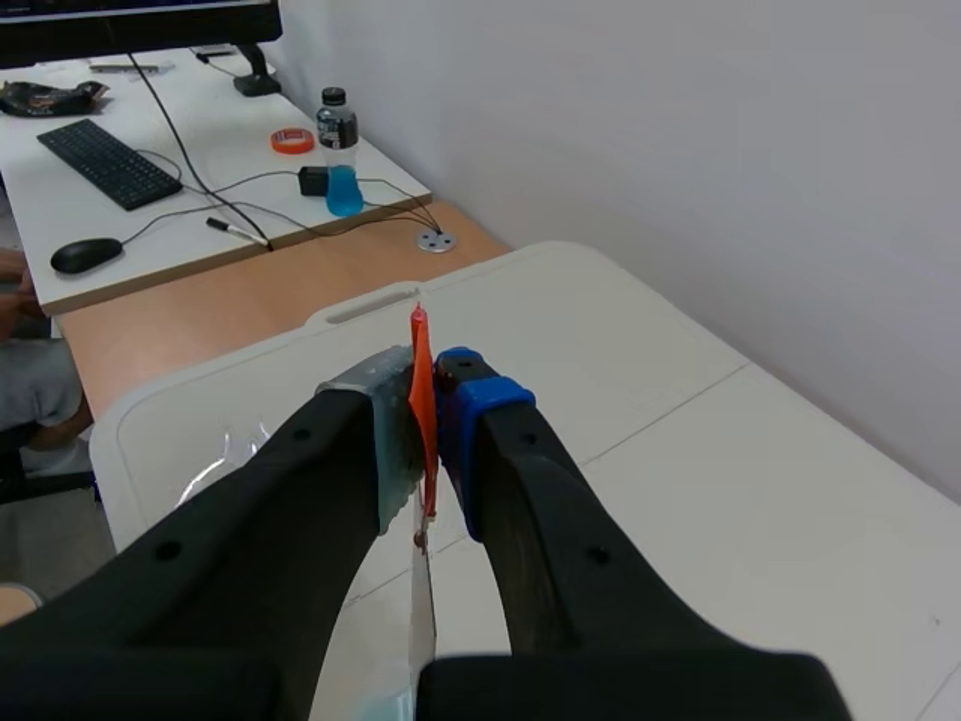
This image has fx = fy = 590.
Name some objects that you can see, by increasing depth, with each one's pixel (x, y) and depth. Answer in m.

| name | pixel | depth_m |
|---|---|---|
| clear plastic bag | [237, 448] | 0.464 |
| black computer mouse | [77, 257] | 0.921 |
| blue drink bottle | [338, 132] | 0.990 |
| black keyboard | [131, 181] | 1.107 |
| black power adapter | [313, 181] | 1.112 |
| black plastic bag | [44, 101] | 1.312 |

